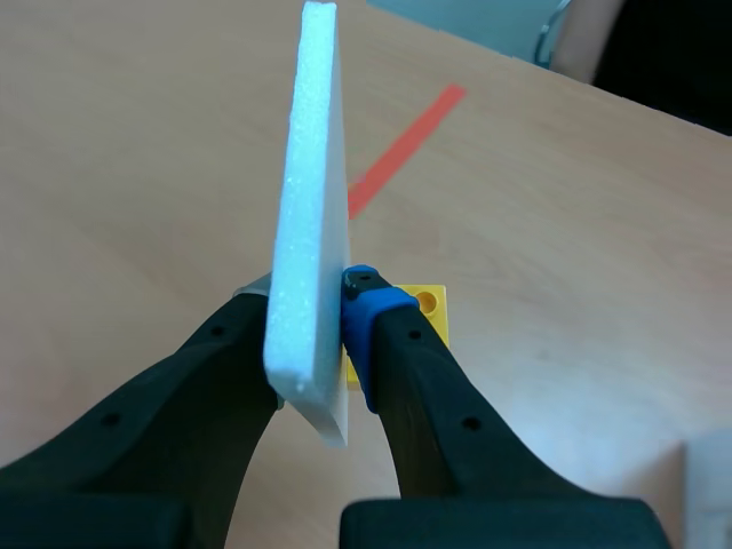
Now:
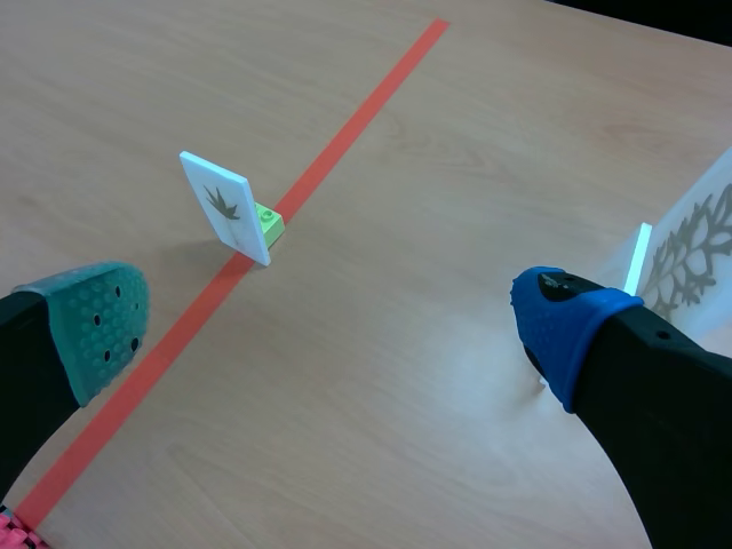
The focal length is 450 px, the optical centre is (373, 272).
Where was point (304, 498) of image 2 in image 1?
out of view
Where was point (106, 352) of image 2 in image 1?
on the gripper
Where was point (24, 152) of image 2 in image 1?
out of view
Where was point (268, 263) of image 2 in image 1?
hidden
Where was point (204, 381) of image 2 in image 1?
out of view
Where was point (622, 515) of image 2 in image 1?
out of view
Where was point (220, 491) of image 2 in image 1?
out of view
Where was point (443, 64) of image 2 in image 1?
[458, 140]
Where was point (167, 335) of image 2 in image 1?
hidden
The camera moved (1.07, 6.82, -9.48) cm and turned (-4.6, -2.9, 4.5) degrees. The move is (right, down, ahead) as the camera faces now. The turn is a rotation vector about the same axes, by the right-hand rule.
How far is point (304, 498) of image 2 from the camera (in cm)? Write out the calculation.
Match in image 1: out of view, so can't triangulate
Depth ≈ 28.2 cm
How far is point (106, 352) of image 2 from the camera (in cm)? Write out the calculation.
Match in image 1: it moves with the camera, so can't triangulate
Depth ≈ 9.9 cm
